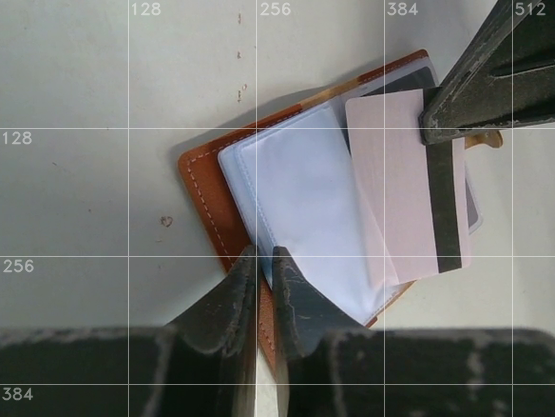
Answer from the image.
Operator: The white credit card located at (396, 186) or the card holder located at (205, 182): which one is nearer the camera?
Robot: The card holder is the nearer one.
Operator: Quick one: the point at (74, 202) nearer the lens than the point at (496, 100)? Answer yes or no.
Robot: Yes
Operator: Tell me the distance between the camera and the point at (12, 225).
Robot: Roughly 0.113 meters.
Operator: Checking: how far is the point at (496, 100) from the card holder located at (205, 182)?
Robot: My estimate is 0.127 meters.
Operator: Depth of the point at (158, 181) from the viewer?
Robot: Approximately 0.138 meters.
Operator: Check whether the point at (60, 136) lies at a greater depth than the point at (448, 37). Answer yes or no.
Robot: No
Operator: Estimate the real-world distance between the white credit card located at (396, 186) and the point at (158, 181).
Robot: Straight line: 0.106 meters.
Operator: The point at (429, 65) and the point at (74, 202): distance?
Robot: It comes to 0.193 meters.
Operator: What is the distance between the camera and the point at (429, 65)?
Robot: I'd say 0.224 meters.
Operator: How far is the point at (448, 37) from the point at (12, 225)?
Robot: Estimated: 0.244 meters.
